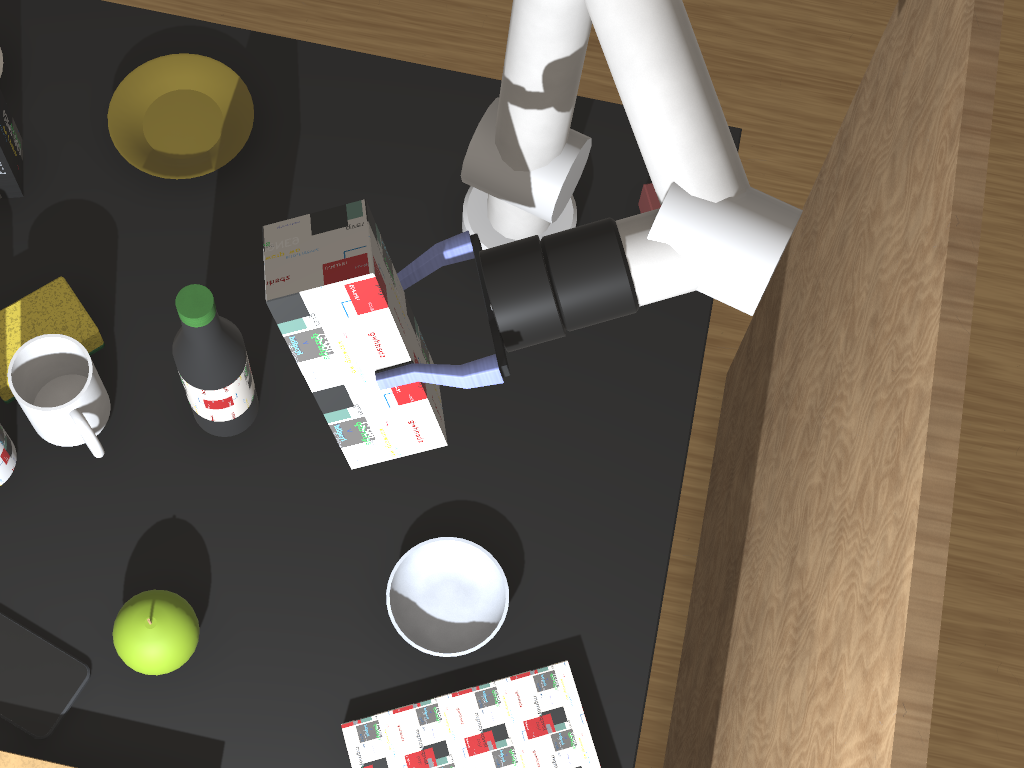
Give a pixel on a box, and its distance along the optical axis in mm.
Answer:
(351,331), 1149 mm

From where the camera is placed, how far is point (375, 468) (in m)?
1.508

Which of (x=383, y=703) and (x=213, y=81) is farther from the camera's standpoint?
(x=213, y=81)

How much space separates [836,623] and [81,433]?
26.29 inches

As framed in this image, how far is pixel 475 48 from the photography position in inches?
95.23

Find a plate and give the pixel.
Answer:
(180, 116)

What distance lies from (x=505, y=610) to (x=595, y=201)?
0.428m

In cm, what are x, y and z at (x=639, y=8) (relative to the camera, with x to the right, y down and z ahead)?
(8.8, -25.8, 113.7)

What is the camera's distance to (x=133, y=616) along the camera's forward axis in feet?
4.531

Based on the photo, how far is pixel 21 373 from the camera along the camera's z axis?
1.457 m

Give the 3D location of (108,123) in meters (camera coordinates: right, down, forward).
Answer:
(-0.391, -0.252, 1.603)

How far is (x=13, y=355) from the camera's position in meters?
1.490

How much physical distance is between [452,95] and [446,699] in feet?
2.003

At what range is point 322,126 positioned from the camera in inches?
64.46

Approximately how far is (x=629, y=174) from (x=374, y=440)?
0.514m

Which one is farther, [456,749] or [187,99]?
[187,99]

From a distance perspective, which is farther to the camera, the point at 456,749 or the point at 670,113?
the point at 456,749

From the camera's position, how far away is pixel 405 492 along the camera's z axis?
1.501 metres

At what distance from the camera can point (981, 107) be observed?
1.093 meters
